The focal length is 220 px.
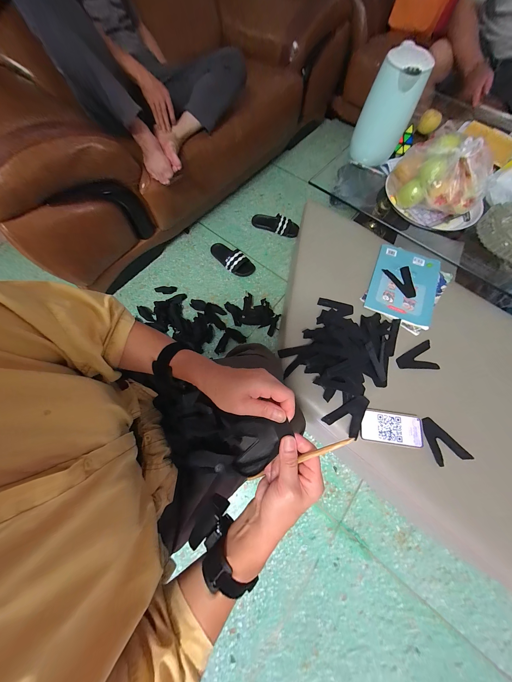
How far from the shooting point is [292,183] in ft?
3.966

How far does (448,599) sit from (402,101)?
155.9 cm

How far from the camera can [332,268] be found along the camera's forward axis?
2.653ft

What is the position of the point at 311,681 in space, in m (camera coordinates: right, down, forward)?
(0.164, 1.010, 0.641)

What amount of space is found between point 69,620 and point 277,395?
0.808ft

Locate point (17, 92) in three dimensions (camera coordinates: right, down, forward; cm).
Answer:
(-77.4, -81.0, 70.3)

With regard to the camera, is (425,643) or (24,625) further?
(425,643)

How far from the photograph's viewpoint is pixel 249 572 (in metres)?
0.248

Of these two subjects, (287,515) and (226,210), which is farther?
(226,210)

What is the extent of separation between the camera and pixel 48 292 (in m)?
0.252

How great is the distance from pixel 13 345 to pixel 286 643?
108.0 centimetres

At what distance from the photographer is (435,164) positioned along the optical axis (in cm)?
60.5

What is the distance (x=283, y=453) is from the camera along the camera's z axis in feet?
0.844

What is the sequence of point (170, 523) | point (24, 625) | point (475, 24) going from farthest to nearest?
point (475, 24), point (170, 523), point (24, 625)

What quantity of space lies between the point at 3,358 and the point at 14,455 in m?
0.088

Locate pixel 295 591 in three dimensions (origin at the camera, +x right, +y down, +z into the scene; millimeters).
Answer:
(128, 817, 704)

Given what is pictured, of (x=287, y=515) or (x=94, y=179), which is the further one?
(x=94, y=179)

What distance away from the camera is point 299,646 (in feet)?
2.172

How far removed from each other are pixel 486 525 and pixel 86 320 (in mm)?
1020

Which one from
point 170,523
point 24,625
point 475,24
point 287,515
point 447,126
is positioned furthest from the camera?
point 475,24

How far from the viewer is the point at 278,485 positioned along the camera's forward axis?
24.8cm

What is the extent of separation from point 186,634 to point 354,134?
1.225m

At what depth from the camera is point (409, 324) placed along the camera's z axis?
0.616m
